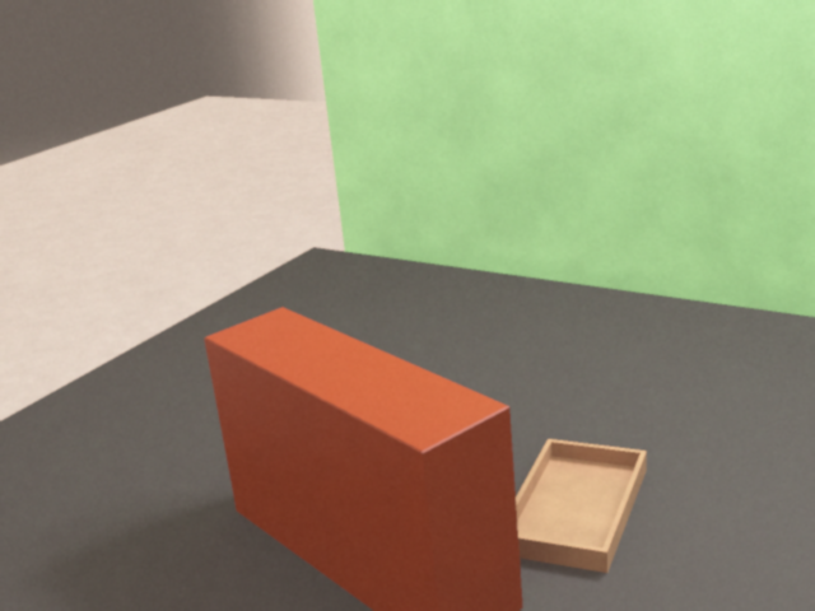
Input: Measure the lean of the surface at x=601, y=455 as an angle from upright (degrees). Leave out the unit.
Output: 2
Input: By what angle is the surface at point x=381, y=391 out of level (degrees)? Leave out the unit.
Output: 0
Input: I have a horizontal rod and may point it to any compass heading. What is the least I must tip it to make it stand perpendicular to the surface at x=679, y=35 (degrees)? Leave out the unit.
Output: 0
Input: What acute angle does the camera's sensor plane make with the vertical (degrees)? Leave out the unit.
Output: 23
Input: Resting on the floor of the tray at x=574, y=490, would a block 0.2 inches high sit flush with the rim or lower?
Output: Yes
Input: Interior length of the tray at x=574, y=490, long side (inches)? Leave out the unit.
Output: 4.2
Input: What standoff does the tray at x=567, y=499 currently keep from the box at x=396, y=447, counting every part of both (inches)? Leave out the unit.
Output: 1.0
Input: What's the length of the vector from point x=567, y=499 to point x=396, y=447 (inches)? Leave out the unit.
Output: 7.8
